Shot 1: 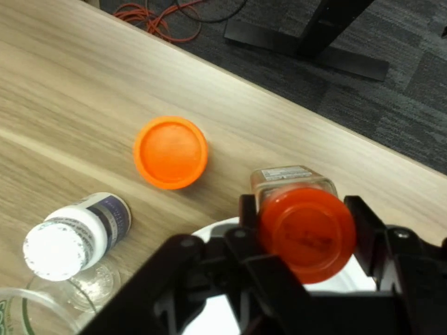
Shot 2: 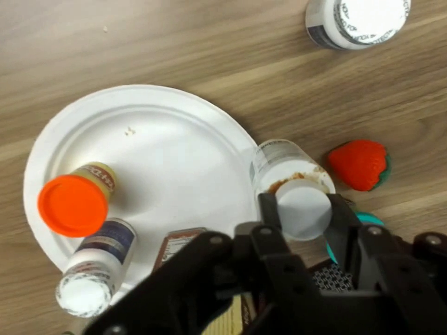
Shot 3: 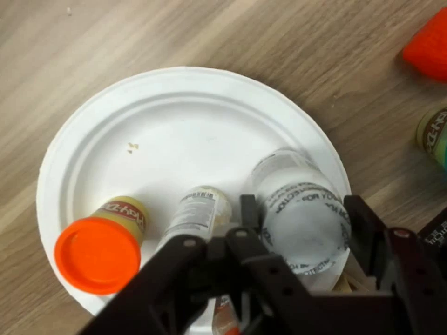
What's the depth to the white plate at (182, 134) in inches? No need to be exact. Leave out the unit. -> 9
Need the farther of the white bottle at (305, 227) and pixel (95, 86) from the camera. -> pixel (95, 86)
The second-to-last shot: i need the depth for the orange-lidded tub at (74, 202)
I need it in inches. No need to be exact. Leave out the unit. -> 11
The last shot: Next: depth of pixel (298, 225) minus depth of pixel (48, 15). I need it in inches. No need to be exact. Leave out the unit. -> -3
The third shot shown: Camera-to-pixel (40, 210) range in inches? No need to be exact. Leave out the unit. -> 9
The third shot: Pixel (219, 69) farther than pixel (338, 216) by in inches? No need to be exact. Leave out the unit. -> 3
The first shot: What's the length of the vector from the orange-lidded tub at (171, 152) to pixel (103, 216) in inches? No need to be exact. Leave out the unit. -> 3
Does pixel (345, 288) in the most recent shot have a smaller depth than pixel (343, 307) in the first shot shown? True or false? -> False
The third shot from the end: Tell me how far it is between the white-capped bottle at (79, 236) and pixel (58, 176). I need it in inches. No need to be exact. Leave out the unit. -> 4
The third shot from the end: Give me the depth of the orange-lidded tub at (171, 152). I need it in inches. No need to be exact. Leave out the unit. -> 10
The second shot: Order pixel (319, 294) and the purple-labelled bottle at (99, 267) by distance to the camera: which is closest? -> pixel (319, 294)
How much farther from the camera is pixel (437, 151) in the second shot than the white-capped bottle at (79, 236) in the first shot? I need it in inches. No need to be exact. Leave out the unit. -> 3
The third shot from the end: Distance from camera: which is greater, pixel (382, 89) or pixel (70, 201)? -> pixel (382, 89)
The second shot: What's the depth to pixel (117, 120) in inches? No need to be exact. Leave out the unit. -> 11
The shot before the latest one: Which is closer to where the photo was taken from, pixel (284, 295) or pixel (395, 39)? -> pixel (284, 295)
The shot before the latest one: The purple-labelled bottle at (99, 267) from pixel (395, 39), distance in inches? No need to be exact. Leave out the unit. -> 12
